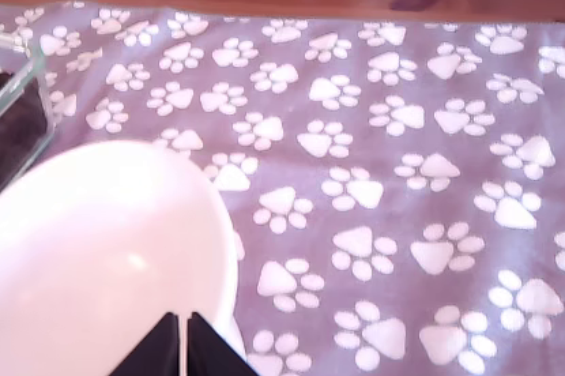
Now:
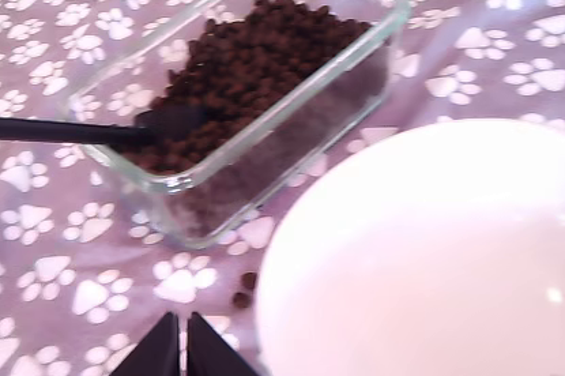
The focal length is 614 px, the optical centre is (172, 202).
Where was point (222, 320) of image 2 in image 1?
out of view
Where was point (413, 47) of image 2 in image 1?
[70, 88]
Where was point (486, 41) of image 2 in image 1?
[129, 74]
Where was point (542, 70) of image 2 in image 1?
[172, 92]
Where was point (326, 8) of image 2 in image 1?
out of view
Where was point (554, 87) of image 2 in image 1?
[183, 105]
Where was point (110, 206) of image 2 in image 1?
out of view
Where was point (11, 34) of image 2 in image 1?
out of view
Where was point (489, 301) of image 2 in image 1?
[129, 294]
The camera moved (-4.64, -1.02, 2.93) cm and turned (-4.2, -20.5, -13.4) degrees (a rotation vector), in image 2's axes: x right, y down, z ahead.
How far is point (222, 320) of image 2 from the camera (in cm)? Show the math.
Same point in image 1: out of view, so can't triangulate
Depth by eye ≈ 29.5 cm
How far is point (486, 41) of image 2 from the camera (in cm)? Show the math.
Same point in image 1: (129, 74)
Lens distortion: small
Corrected for the turn = (129, 74) rotated by (4.2, 20.5, 13.4) degrees = (393, 38)
Parallax in x = 393 − 486 = -93 px
Pixels from centre = 393 − 172 = 221 px
Depth = (focal length × move right − pixels from centre × move ahead) ÷ parallax = (614 × (-4.64) − 221 × 2.93) ÷ (-93) = (-2848.96 − 647.53) ÷ (-93) = -3496.49 ÷ (-93) = 37.6 cm
